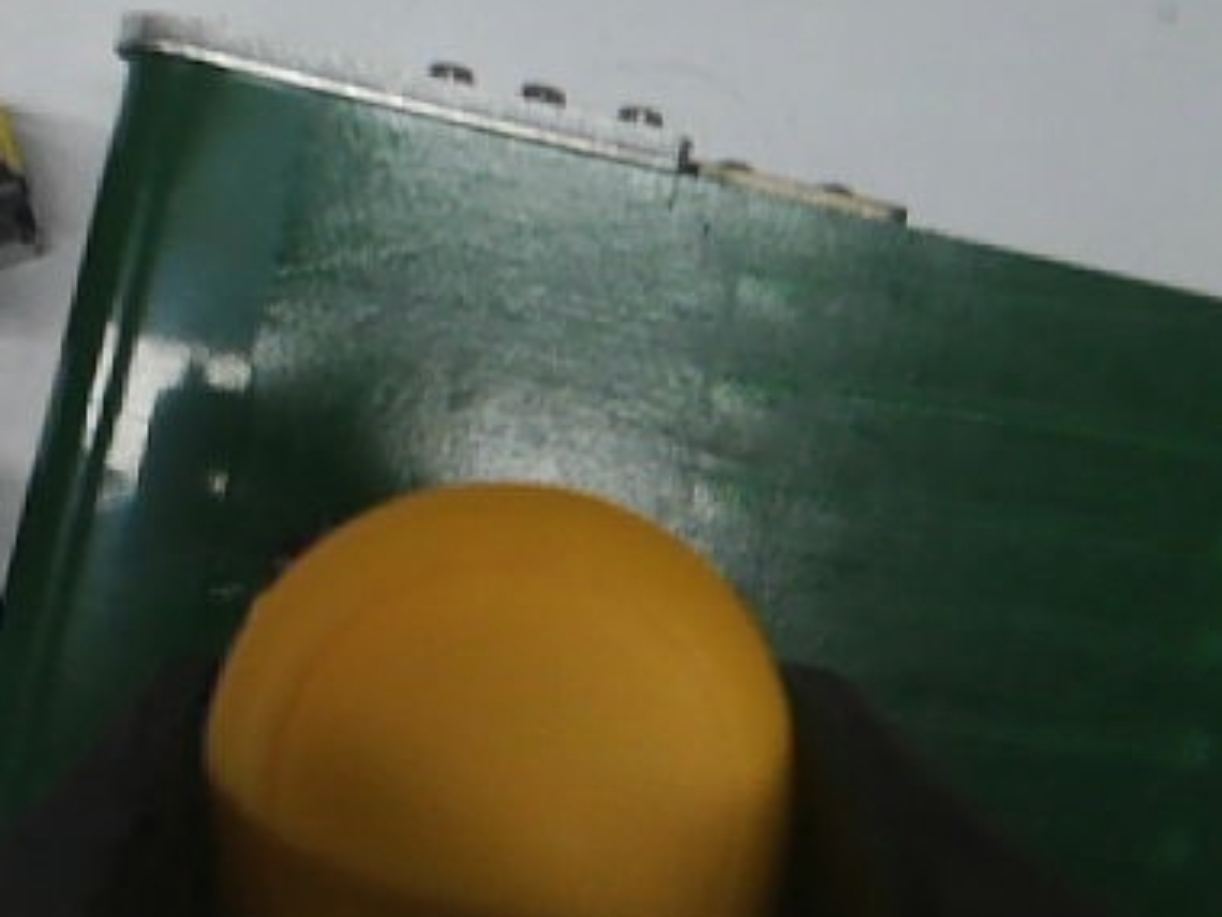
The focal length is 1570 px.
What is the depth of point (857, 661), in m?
0.23
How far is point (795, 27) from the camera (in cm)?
29.6
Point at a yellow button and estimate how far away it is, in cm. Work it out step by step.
Position in the image: (500, 719)
Opposite edges: (217, 801), (786, 801)
Size in pixels = 786 - 217 = 569 px
Actual size ≈ 3.9 cm
Distance from the camera = focal length × actual size / size in pixels = 1570 × 3.9 / 569 = 10.8 cm
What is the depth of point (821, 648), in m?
0.23
